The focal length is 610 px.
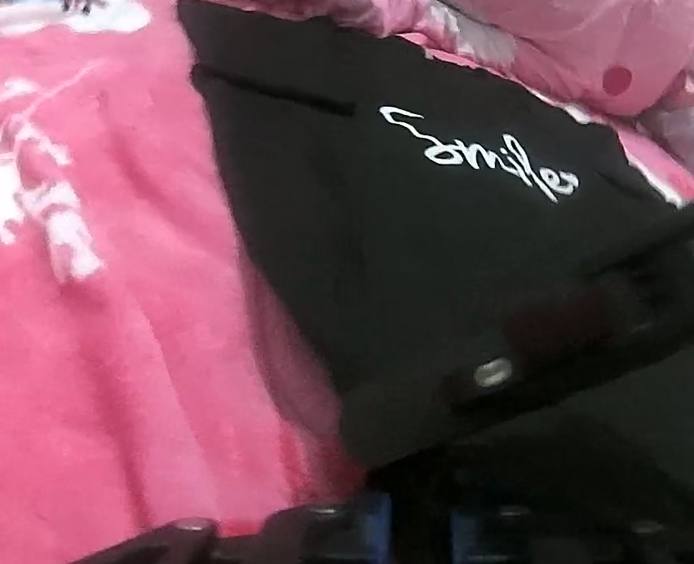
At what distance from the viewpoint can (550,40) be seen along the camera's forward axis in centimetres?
68.4

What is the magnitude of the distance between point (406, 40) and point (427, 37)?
76 mm

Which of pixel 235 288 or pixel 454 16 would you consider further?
pixel 454 16

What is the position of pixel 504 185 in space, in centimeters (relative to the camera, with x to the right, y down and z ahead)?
(11.1, -7.0, 42.1)

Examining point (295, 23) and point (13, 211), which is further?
point (295, 23)

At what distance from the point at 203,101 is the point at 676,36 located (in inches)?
26.16

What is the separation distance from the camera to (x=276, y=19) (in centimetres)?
55.4

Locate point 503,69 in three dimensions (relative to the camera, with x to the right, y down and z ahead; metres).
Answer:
(0.190, -0.270, 0.716)

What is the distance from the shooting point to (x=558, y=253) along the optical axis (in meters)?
0.360

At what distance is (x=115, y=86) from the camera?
344mm

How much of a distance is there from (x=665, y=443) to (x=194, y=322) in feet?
0.673

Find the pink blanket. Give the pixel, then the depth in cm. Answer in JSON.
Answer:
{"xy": [2, 271], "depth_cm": 18.8}

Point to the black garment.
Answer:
[410,239]

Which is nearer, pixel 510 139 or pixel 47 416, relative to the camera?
pixel 47 416

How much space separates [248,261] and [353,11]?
0.442 m

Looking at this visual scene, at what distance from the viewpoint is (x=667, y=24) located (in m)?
0.679

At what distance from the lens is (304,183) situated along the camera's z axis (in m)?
0.314

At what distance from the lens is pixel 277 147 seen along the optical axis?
1.121 ft

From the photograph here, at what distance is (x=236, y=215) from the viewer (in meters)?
0.270
